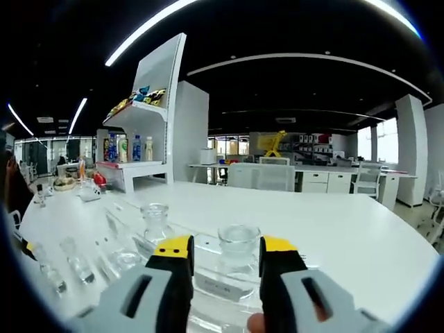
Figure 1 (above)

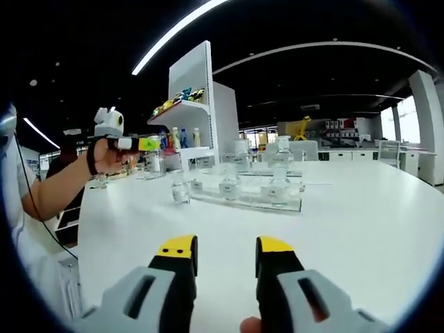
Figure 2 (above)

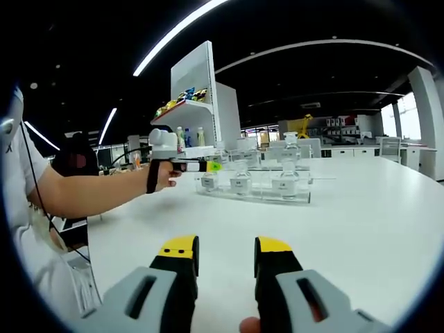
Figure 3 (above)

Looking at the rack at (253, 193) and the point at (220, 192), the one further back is the point at (220, 192).
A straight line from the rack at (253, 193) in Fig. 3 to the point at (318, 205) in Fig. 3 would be 0.5 feet long.
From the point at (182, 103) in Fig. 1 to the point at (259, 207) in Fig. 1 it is 9.1 feet.
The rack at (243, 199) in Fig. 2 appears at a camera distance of 1.1 feet.
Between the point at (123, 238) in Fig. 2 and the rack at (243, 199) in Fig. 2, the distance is 0.9 feet.
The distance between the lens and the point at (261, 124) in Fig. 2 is 17.4 feet.
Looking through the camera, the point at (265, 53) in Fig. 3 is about 7.0 feet away.
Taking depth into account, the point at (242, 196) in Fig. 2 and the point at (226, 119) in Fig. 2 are 10.8 feet apart.
